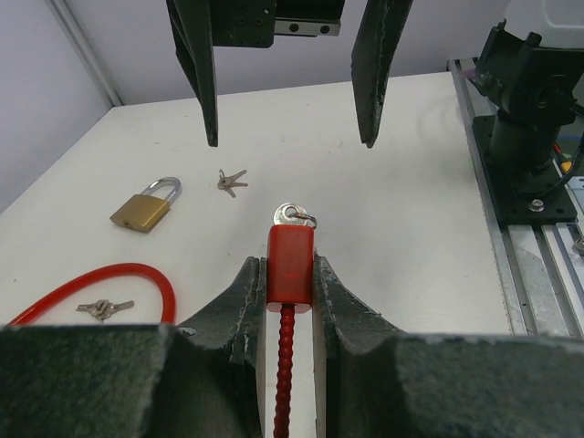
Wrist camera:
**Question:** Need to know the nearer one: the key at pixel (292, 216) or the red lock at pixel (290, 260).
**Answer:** Out of the key at pixel (292, 216) and the red lock at pixel (290, 260), closest to the camera is the red lock.

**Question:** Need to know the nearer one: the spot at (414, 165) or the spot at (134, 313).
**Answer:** Out of the spot at (414, 165) and the spot at (134, 313), closest to the camera is the spot at (134, 313).

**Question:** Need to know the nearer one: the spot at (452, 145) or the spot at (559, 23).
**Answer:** Out of the spot at (452, 145) and the spot at (559, 23), closest to the camera is the spot at (559, 23).

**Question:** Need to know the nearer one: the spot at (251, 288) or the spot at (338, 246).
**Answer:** Out of the spot at (251, 288) and the spot at (338, 246), closest to the camera is the spot at (251, 288).

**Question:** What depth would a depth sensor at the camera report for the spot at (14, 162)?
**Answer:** Looking through the camera, the spot at (14, 162) is about 62cm away.

